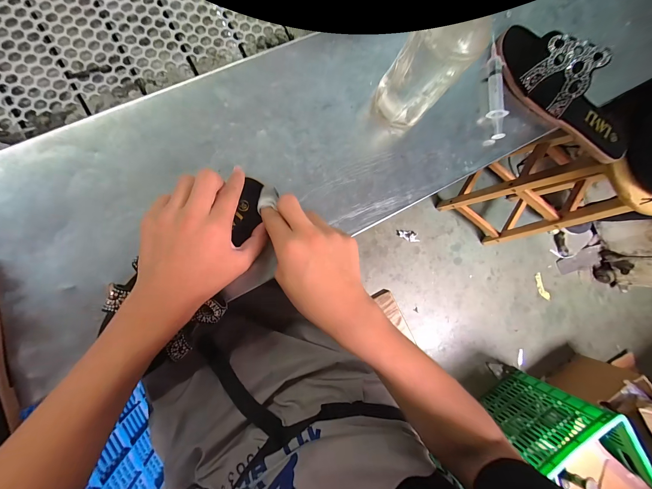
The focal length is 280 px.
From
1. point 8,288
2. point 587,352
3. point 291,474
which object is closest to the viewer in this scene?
point 291,474

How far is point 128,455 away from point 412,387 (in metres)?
0.709

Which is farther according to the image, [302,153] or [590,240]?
[590,240]

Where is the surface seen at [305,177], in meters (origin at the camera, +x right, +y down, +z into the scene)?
(-0.026, -0.083, 0.339)

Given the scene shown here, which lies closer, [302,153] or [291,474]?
[291,474]

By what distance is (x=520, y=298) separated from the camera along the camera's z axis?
4.042 ft

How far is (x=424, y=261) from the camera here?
1.173 meters

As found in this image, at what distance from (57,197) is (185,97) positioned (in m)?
0.171

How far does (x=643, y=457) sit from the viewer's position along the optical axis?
82.1cm

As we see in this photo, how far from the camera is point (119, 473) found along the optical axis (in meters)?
0.578

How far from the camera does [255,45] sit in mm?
356

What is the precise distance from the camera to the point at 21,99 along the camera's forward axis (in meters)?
0.306

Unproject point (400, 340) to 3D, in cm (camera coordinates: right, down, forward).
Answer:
(8.1, 10.4, 29.8)

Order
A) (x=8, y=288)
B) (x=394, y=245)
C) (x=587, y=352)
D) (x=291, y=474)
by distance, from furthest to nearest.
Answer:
(x=587, y=352) > (x=394, y=245) > (x=8, y=288) > (x=291, y=474)

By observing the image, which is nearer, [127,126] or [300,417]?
[127,126]

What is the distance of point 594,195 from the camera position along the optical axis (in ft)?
3.626

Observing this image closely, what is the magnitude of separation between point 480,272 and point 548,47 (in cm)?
102.0

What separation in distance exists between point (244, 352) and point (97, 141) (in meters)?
0.326

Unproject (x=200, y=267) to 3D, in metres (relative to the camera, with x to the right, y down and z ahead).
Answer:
(-0.116, 0.021, 0.254)

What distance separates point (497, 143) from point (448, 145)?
0.247 ft

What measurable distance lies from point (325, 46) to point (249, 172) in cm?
18.2

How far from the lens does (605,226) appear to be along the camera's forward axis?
3.857 feet

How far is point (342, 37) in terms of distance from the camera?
1.118 ft
